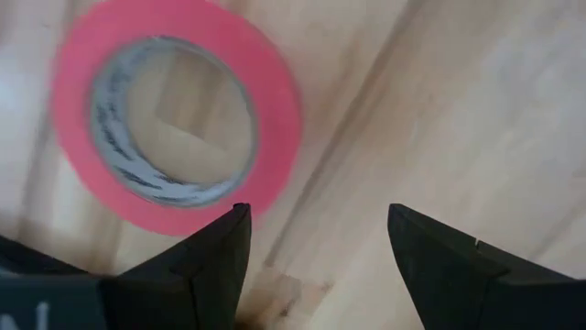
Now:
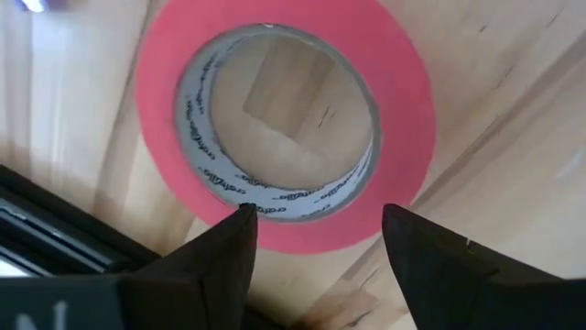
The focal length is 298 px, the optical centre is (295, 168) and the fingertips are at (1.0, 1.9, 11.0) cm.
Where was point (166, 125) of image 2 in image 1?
[81, 129]
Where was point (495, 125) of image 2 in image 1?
[351, 109]
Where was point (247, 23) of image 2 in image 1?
[139, 35]
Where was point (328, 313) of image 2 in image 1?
[260, 305]
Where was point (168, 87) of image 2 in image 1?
[80, 95]
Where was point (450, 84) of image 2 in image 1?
[312, 78]
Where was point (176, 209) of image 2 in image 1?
[105, 217]
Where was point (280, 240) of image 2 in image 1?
[192, 224]
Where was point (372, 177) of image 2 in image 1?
[254, 164]
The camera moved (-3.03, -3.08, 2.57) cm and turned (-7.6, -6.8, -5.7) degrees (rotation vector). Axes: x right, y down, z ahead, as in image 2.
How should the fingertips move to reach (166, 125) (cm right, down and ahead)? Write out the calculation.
Same point in image 1: (81, 129)
Lens distortion: small
Without the rotation = (81, 129) rotated by (7.6, 6.8, 5.7) degrees = (132, 74)
Disparity in y = 74 - 125 = -51 px
Pixels from centre = 74 - 168 = -94 px
Depth = (focal length * move down - pixels from centre * move ahead) / disparity = (298 * (-3.08) - (-94) * 2.57) / (-51) = (-917.84 - (-241.58)) / (-51) = -676.26 / (-51) = 13.3 cm
Right of the camera = (x - centre x) * depth / focal length = (166 - 295) * 13.3 / 298 = -5.8 cm
Down from the camera = (y - centre y) * depth / focal length = (125 - 168) * 13.3 / 298 = -1.9 cm
From the fingertips = (right, down, depth) - fingertips = (-5.8, -1.9, 13.3) - (1.0, 1.9, 11.0) = (-6.8, -3.8, 2.3) cm
If I closed now, would that point be between the fingertips? no
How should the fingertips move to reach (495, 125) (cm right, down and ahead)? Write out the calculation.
Same point in image 1: (351, 109)
Lens distortion: small
Without the rotation = (351, 109) rotated by (7.6, 6.8, 5.7) degrees = (399, 72)
Disparity in x = 399 - 495 = -96 px
Pixels from centre = 399 - 295 = 104 px
Depth = (focal length * move right - pixels from centre * move ahead) / disparity = (298 * (-3.03) - 104 * 2.57) / (-96) = (-902.94 - 267.28) / (-96) = -1170.22 / (-96) = 12.2 cm
Right of the camera = (x - centre x) * depth / focal length = (495 - 295) * 12.2 / 298 = 8.2 cm
Down from the camera = (y - centre y) * depth / focal length = (125 - 168) * 12.2 / 298 = -1.8 cm
From the fingertips = (right, down, depth) - fingertips = (8.2, -1.8, 12.2) - (1.0, 1.9, 11.0) = (7.2, -3.7, 1.2) cm
If I closed now, would that point be between the fingertips? no
